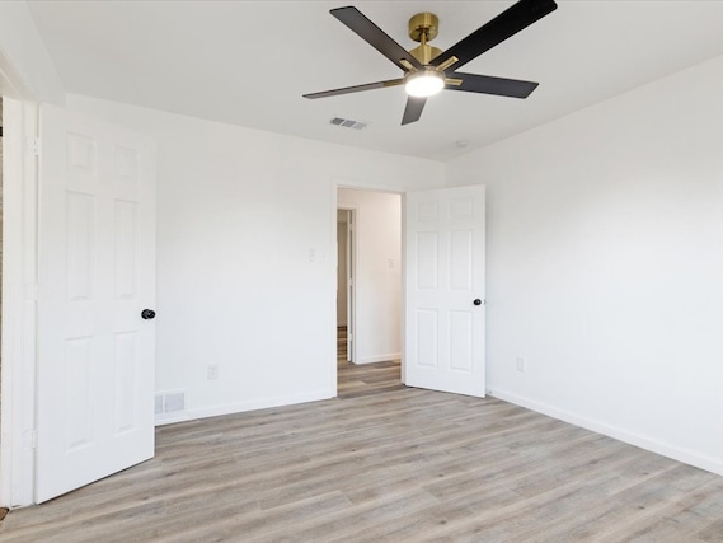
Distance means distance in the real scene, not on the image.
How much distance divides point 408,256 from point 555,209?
4.97 ft

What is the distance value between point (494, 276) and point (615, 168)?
1431 mm

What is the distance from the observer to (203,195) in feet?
11.0

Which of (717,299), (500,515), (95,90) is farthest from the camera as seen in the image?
(95,90)

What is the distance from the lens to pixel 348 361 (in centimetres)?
538

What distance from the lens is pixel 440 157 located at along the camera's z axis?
440 cm

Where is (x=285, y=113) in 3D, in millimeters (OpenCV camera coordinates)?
(-611, -1266, 3222)

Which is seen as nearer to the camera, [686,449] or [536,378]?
[686,449]

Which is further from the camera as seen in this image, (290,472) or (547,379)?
(547,379)

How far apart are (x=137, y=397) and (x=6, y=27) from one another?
2011mm

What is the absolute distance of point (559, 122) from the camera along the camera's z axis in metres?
3.32

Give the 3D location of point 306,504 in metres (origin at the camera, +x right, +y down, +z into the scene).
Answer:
(-0.29, 1.22, 2.10)

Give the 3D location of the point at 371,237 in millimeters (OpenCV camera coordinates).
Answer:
(141, -470, 5475)

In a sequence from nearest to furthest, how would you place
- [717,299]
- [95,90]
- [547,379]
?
[717,299], [95,90], [547,379]

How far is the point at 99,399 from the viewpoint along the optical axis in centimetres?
236

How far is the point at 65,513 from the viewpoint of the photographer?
203 centimetres

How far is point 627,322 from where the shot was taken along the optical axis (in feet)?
9.37

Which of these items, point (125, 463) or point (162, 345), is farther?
point (162, 345)

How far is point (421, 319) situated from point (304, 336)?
1.26 meters

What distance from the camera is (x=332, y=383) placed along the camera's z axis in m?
3.89

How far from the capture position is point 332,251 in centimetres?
391

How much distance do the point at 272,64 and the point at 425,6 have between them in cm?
103

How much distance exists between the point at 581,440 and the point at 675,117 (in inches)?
90.2
